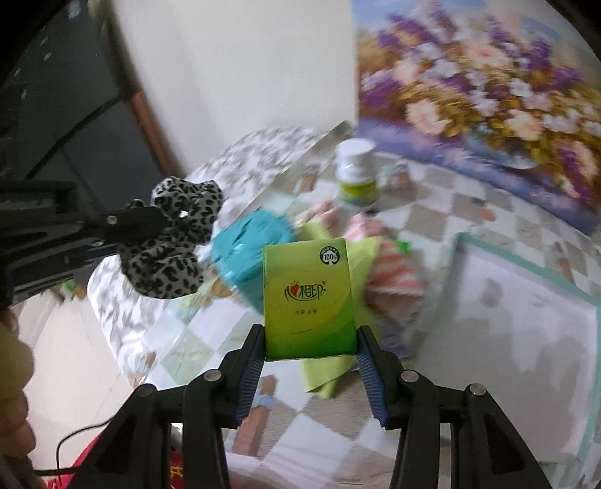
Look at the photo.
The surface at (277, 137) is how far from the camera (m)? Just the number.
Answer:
0.621
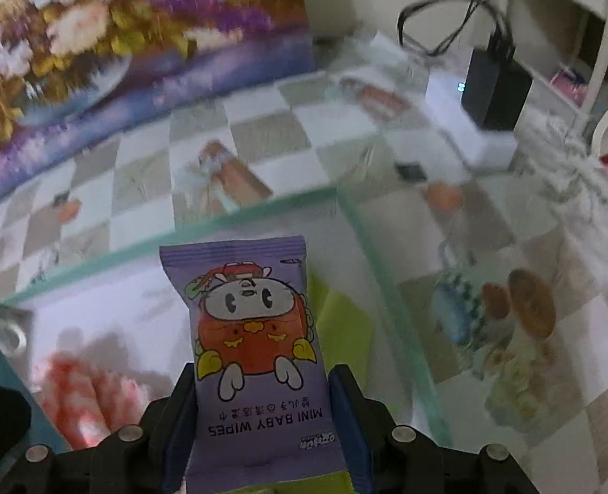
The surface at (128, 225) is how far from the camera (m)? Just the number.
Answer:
0.240
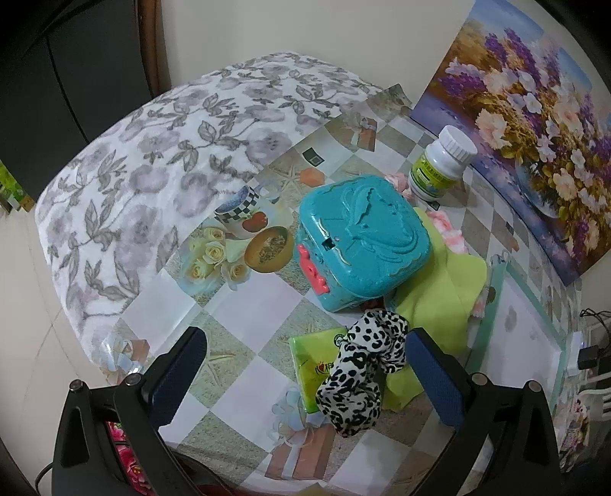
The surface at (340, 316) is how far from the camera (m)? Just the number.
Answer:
0.204
